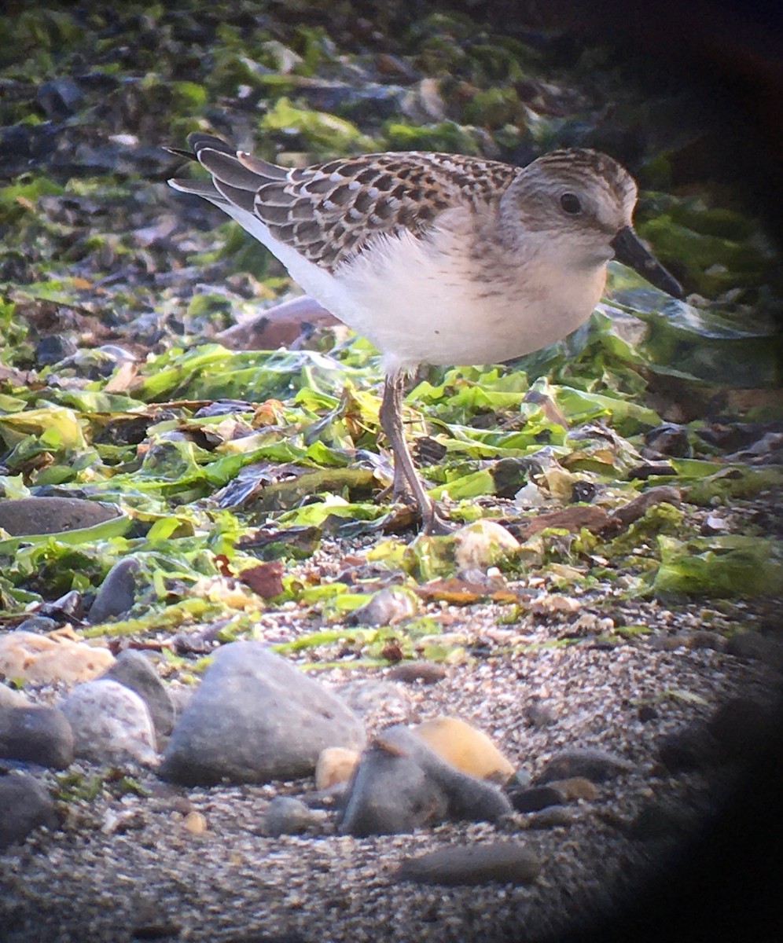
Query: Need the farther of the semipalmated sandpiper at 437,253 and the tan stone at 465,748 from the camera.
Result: the semipalmated sandpiper
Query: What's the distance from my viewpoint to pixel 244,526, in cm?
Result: 48.5 centimetres
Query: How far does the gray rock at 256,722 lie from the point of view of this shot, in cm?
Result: 43.8 centimetres
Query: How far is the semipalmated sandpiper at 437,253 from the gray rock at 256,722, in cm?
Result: 16.3 centimetres
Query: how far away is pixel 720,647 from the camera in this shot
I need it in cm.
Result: 47.0 centimetres
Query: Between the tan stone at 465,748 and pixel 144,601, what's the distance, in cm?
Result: 8.1 centimetres
